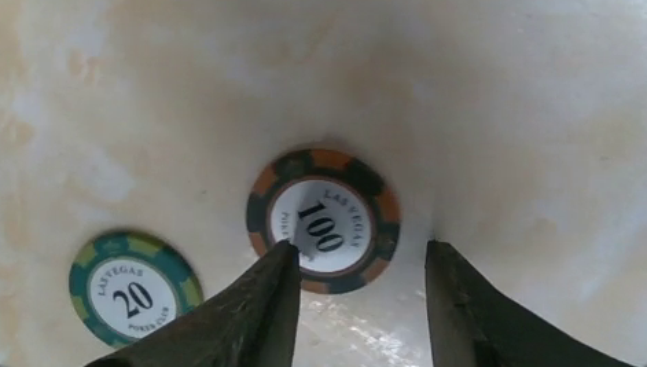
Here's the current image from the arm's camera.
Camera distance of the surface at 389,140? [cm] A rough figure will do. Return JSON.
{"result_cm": 14}
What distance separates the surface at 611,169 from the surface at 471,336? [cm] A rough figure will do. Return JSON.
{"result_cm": 7}
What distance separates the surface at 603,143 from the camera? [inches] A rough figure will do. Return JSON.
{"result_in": 5}
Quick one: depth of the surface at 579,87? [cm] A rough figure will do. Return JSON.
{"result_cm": 13}
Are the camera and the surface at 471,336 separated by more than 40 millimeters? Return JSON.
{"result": true}
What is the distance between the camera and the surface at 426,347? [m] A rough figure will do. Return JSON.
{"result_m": 0.16}
